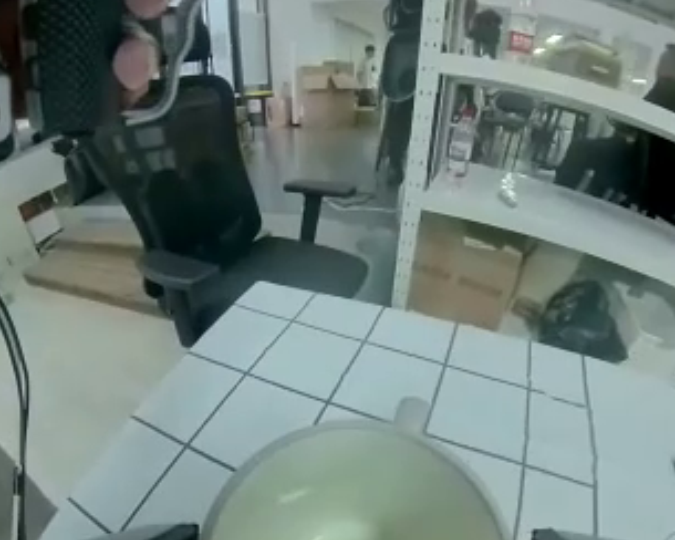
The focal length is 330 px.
pixel x=78, y=299 vs pixel x=501, y=315, which is further away

Pixel x=78, y=299.

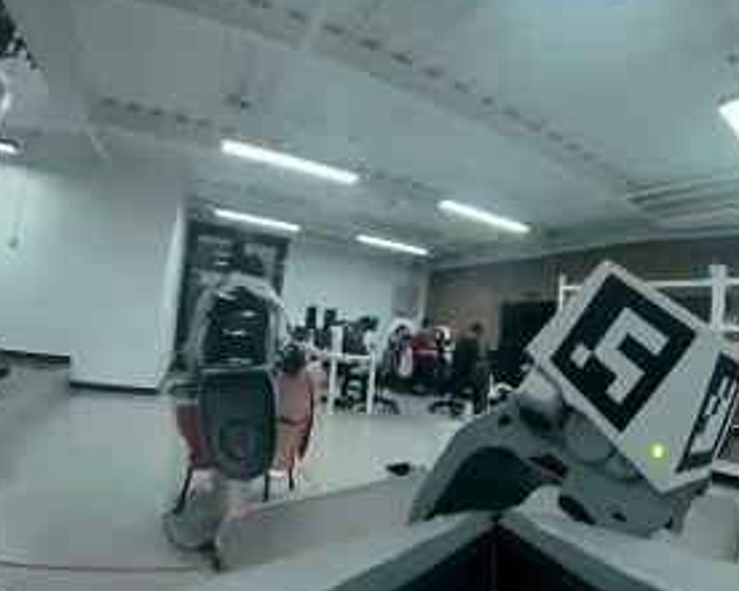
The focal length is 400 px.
pixel x=542, y=100 vs pixel x=325, y=143, which is further away

Pixel x=325, y=143.

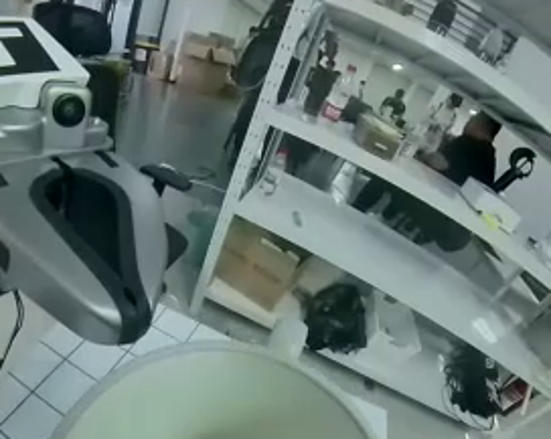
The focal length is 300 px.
pixel x=242, y=310 vs pixel x=13, y=162, which is further away

Pixel x=242, y=310.

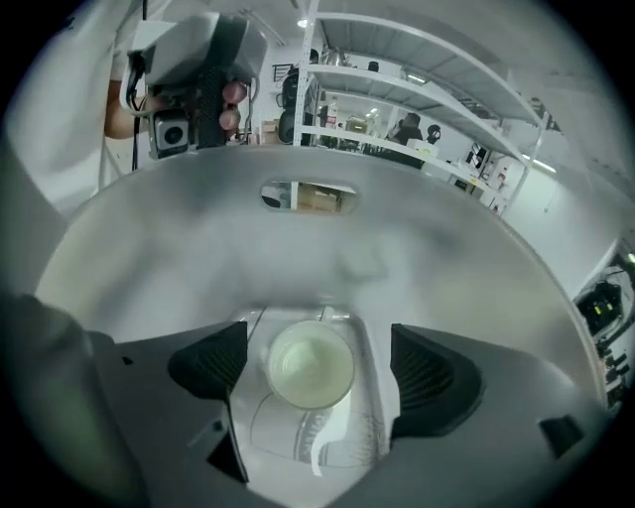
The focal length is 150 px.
pixel x=394, y=145 vs pixel x=405, y=133, which is further away

Pixel x=405, y=133.

